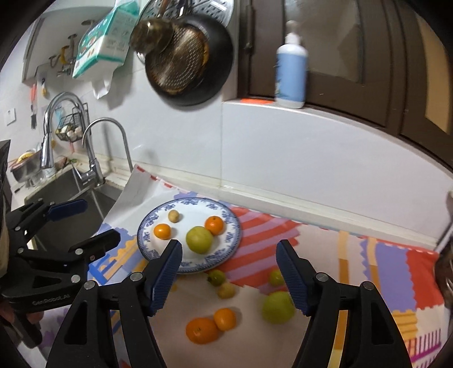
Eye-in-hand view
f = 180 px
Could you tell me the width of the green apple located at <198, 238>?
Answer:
1.9 inches.
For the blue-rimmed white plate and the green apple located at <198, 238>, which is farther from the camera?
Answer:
The blue-rimmed white plate.
